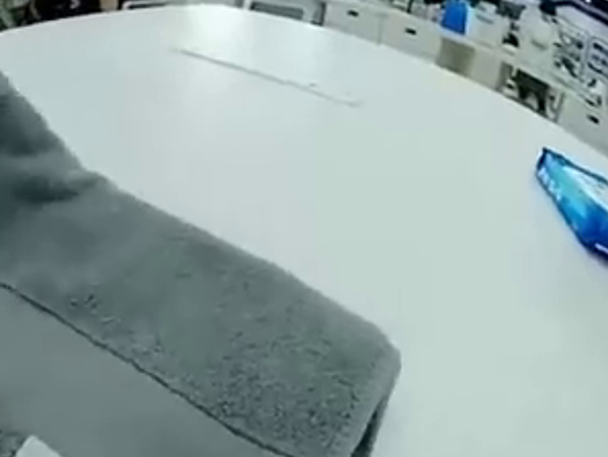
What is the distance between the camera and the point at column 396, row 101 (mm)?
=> 553
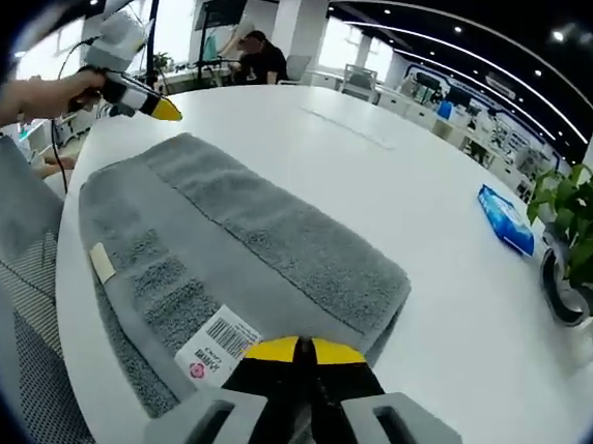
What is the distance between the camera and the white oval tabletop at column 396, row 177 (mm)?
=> 326
